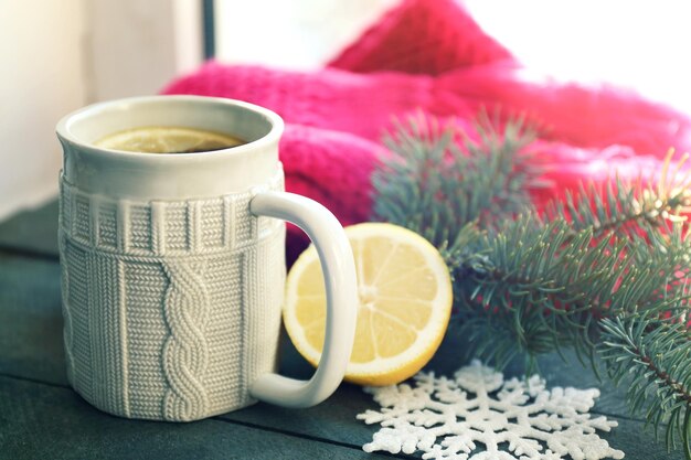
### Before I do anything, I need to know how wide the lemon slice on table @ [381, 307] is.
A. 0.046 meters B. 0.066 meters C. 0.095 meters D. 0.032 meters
B

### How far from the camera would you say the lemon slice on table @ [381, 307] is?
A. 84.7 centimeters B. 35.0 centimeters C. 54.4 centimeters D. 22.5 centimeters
C

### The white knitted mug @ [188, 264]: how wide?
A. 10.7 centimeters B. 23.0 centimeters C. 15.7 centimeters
A

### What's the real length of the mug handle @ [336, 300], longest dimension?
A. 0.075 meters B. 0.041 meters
A

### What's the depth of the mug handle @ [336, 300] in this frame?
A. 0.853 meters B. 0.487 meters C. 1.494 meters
B

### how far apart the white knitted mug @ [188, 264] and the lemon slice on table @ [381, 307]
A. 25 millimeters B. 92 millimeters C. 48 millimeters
B

